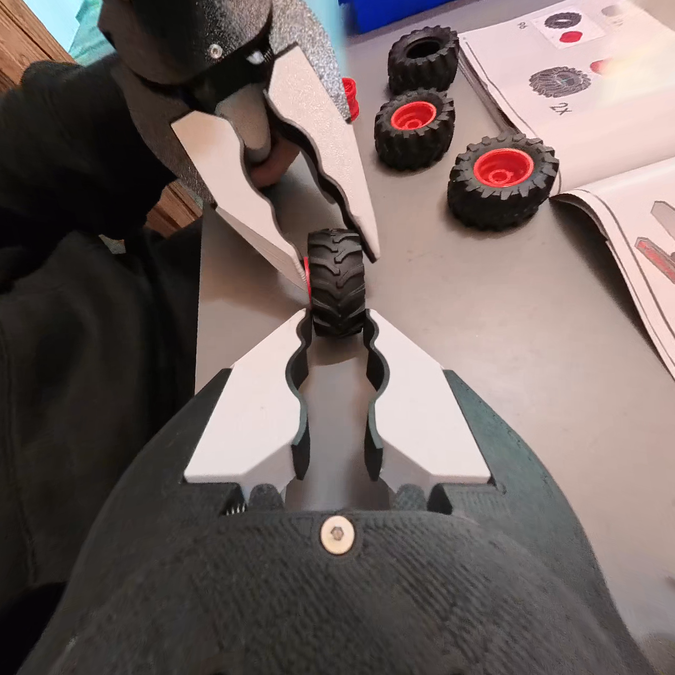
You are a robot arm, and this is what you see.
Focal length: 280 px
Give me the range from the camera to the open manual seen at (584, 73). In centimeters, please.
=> 20.0 cm.
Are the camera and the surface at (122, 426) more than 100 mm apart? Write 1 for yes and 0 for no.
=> 1
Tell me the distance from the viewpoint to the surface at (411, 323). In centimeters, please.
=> 16.5 cm.
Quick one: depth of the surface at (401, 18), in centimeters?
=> 29.1 cm.
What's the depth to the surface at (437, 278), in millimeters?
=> 172 mm.
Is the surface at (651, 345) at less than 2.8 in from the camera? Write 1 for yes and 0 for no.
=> 0
